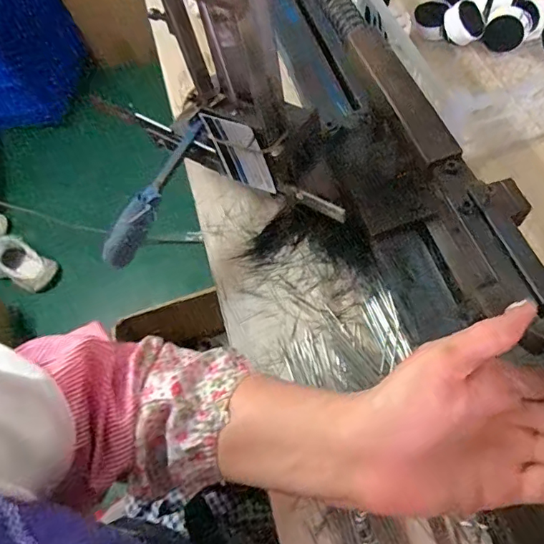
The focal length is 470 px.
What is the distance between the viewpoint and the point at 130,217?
44.1 centimetres

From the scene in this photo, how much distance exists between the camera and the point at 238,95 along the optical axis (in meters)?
0.37

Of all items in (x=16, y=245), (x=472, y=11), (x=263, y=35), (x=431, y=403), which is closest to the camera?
(x=431, y=403)

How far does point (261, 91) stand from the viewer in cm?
36.5

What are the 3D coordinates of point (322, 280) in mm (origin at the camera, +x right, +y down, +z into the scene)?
(52, 8, 480)

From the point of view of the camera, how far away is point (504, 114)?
437 millimetres

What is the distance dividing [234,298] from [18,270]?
1.06 meters

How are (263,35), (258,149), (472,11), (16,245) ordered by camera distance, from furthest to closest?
(16,245) → (472,11) → (258,149) → (263,35)

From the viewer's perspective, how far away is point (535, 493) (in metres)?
0.25

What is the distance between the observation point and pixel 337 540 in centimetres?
38.8

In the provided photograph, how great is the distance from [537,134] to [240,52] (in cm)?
36.8

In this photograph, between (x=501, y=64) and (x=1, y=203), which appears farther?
(x=1, y=203)

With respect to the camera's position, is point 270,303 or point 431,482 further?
point 270,303

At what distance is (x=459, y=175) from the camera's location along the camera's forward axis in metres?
0.33

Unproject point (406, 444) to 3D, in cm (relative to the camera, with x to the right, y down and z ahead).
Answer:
(6.9, 8.6, 24.7)

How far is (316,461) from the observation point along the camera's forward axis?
0.883 feet

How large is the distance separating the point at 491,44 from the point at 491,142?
0.17m

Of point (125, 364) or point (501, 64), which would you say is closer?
point (125, 364)

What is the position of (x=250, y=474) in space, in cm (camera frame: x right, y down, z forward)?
(-1.1, 11.8, 29.8)

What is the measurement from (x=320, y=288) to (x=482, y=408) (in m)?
0.23

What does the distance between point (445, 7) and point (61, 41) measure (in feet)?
2.75

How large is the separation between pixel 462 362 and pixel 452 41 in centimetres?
48.2

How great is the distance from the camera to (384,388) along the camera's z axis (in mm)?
254
